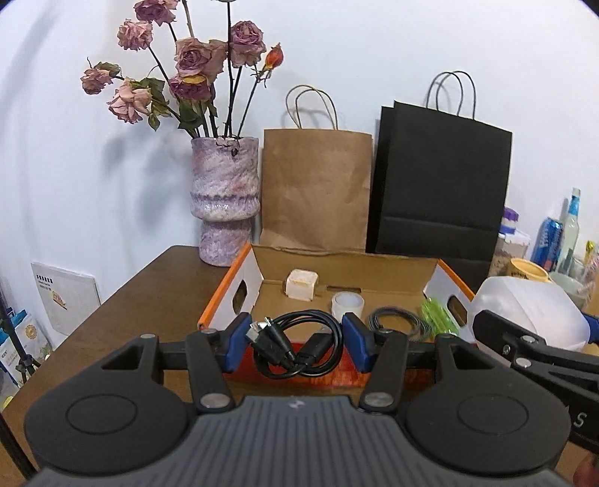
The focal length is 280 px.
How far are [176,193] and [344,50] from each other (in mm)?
480

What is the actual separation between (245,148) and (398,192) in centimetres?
27.0

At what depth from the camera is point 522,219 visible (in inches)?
21.16

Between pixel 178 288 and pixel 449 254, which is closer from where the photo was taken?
pixel 178 288

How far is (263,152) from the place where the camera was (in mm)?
513

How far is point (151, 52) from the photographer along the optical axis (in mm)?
464

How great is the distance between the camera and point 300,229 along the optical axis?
52.4 centimetres

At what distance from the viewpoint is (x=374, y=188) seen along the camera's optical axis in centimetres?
50.3

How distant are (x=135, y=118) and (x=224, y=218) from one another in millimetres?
231

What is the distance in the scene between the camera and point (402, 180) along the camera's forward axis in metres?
0.44

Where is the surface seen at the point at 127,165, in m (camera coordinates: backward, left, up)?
(-0.576, 0.422, 0.209)

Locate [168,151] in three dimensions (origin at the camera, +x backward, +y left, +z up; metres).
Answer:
(-0.559, 0.295, 0.224)

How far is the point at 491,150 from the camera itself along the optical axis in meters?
0.39

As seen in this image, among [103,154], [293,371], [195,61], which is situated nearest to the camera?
[293,371]

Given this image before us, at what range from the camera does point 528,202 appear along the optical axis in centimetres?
52.0

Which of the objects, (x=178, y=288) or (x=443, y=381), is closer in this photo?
(x=443, y=381)

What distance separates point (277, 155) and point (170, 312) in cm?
33.4
